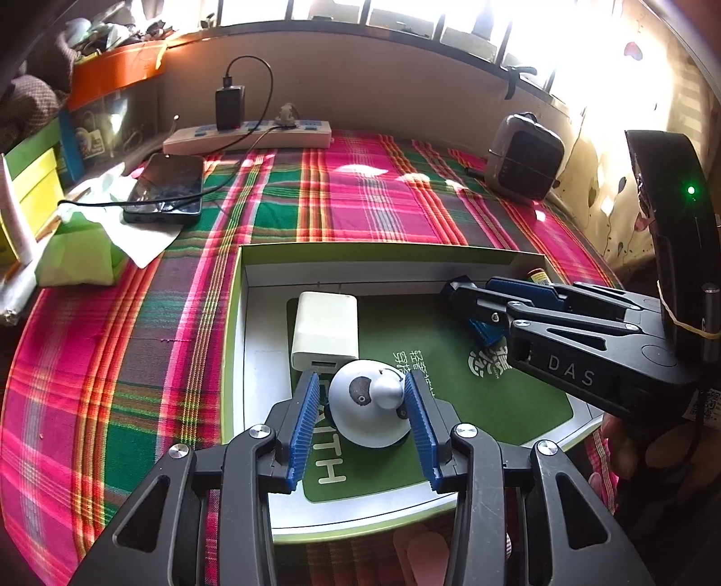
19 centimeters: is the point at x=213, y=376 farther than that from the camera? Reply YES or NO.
NO
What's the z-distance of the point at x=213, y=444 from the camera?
11.0 centimeters
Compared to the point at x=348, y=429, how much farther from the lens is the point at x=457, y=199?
20.0 centimeters
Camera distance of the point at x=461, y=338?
17.5 centimeters
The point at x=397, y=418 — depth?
11.4 centimeters
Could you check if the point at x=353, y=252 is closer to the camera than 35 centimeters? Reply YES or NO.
YES
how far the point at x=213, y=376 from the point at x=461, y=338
15.3 centimeters
